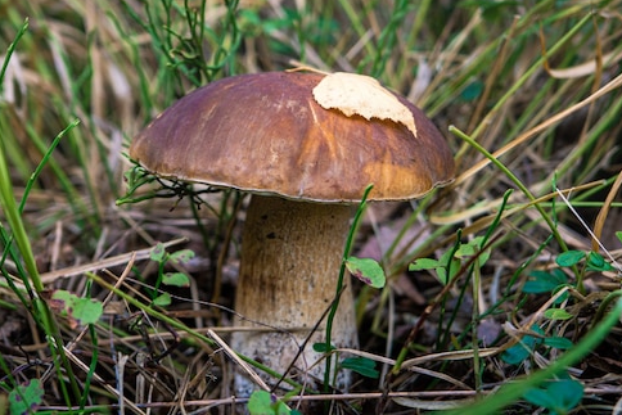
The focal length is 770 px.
The image puts the mushroom at (294, 190) at a depth of 26.0 centimeters.
The image puts the mushroom stem at (291, 283) at a depth of 32.0 centimeters.
The image puts the spot at pixel (279, 293) at a depth of 32.0 centimeters.
The image puts the brown mushroom cap at (292, 144) at a depth of 26.5 centimeters.
The image puts the dry leaf on cap at (363, 99) at a depth of 28.0 centimeters.
The image puts the small green plant at (454, 260) at a depth of 29.2 centimeters.
The spot at pixel (294, 224) is at a depth of 31.5 centimeters.
